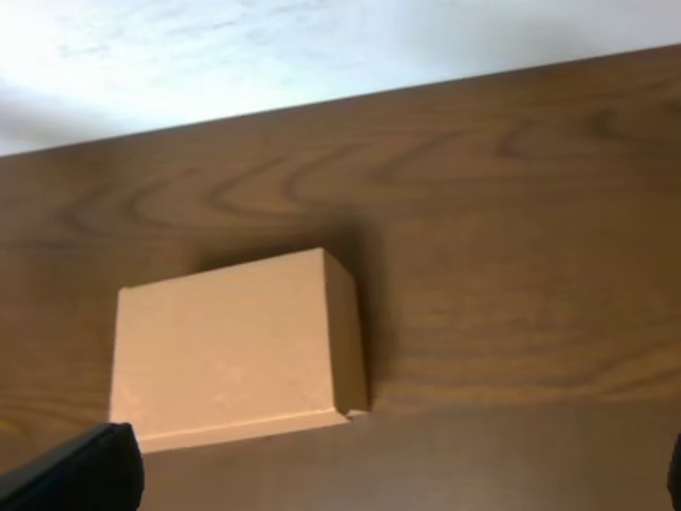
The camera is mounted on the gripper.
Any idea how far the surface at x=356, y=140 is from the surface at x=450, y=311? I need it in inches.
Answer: approx. 8.9 inches
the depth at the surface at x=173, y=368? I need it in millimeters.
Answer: approx. 485 millimeters
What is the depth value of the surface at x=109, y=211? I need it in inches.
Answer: approx. 28.2 inches
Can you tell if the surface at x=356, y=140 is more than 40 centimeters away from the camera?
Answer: yes
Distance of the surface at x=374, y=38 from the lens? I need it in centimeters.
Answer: approx. 56.2 centimeters
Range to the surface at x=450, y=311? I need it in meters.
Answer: approx. 0.530 meters
